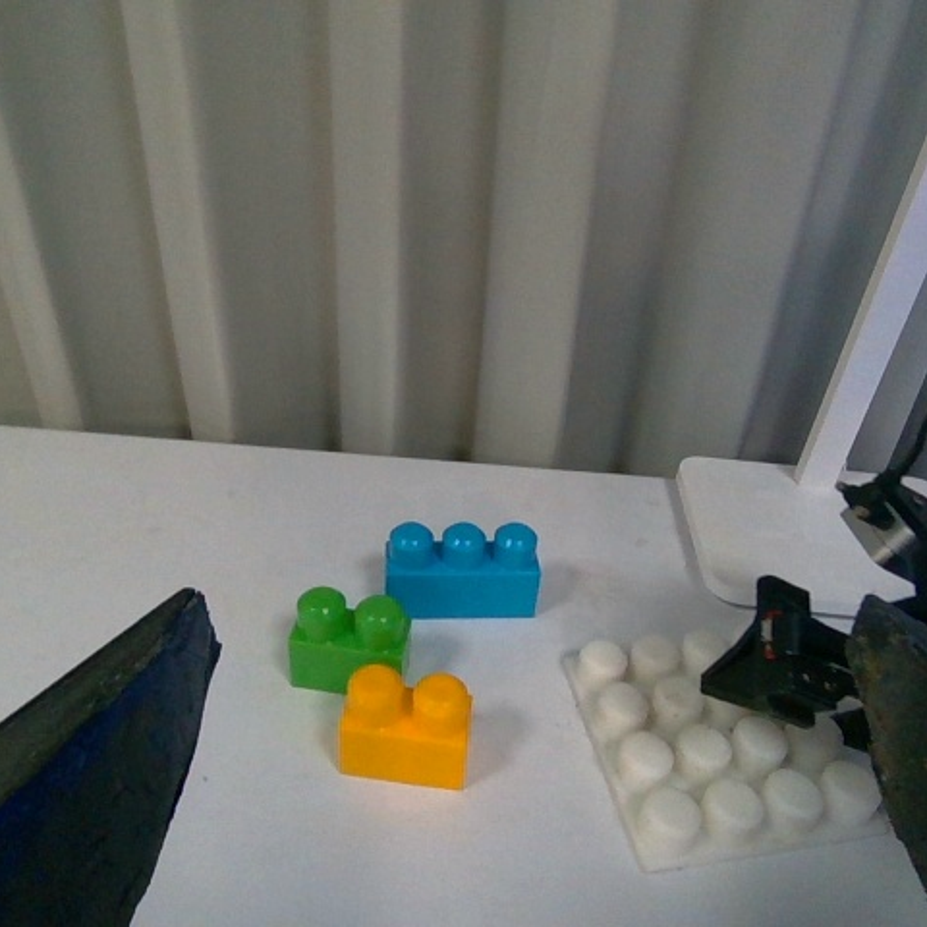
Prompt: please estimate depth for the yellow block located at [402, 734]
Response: Roughly 375 mm.

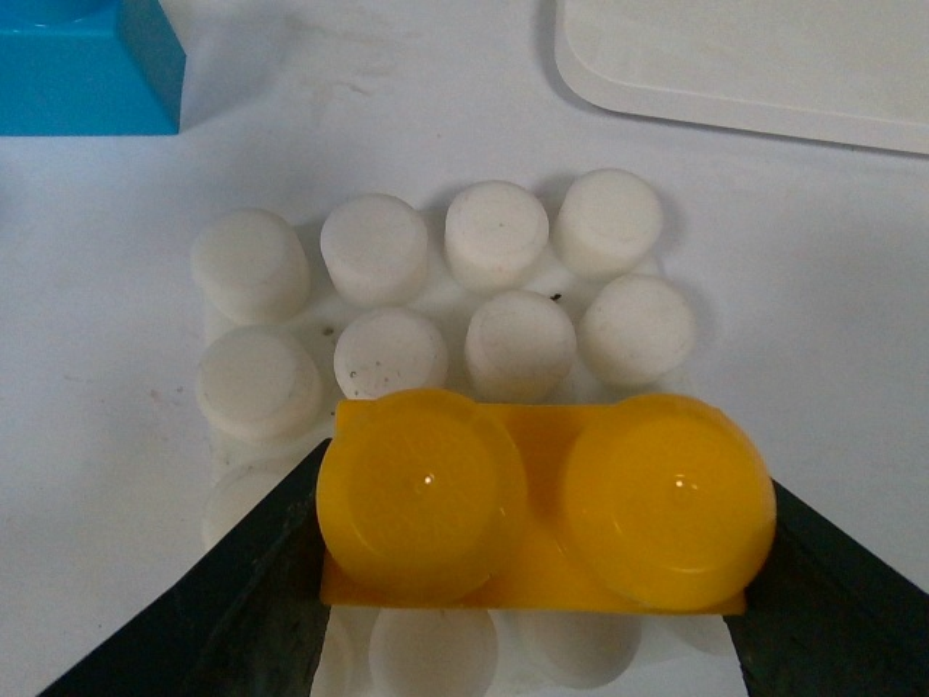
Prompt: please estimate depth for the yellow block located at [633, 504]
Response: Roughly 69 mm.

